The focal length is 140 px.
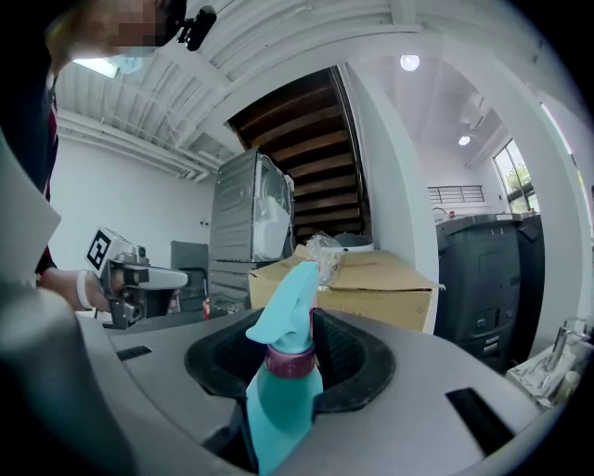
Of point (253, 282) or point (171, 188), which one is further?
point (171, 188)

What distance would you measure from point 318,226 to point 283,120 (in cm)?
168.9

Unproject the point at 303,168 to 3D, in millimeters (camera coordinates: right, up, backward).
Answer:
(84, 909, -1727)

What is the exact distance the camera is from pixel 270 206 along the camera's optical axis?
0.99 meters

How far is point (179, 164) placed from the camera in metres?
1.63

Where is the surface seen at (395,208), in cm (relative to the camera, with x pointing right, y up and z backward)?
(52.1, 15.4, -63.9)

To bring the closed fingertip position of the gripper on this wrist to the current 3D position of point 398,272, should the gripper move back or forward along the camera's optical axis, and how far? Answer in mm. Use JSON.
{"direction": "forward", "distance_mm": 236}

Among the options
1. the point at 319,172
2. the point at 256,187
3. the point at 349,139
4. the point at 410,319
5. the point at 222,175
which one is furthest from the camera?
the point at 319,172

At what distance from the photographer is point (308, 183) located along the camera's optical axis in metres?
1.93

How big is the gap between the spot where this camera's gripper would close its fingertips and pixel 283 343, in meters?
0.03

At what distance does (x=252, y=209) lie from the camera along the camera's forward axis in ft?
2.87

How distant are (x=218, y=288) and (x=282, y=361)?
3.546 feet

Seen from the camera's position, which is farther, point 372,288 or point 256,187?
point 256,187

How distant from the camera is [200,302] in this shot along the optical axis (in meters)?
1.82

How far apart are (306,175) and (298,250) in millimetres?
1247

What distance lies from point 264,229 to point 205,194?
7.307ft

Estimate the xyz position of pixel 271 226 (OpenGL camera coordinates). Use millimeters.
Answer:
(-171, 79, -940)

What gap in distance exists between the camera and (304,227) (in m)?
2.54

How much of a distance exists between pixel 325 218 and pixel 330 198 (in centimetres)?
36.7

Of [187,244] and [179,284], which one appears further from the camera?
[187,244]

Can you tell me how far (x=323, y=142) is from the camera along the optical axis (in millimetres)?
1399

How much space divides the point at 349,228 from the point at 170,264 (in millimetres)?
2898

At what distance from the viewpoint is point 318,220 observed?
7.519 ft

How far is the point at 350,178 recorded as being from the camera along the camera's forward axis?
168.6 cm

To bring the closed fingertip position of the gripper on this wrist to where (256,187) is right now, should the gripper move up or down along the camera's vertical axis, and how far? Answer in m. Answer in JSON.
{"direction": "up", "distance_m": 0.397}

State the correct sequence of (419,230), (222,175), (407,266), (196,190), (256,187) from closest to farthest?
(407,266) → (419,230) → (256,187) → (222,175) → (196,190)

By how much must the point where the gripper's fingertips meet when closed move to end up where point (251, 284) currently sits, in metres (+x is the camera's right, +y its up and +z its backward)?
(-0.151, -0.106, -0.354)
